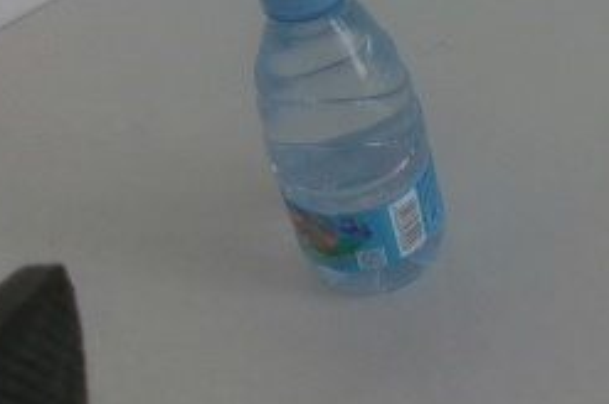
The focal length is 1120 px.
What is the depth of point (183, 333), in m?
0.480
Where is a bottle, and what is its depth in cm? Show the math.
Position in the image: (346, 134)
Edges: (262, 130), (413, 85)
Span in the image = sqrt((413 - 262)^2 + (130 - 85)^2) = 158 px
Actual span ≈ 6.1 cm
Depth = focal length * actual span / span in the image = 1120 * 6.1 / 158 = 43.2 cm
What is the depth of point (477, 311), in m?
0.461
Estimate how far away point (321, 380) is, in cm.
44.9
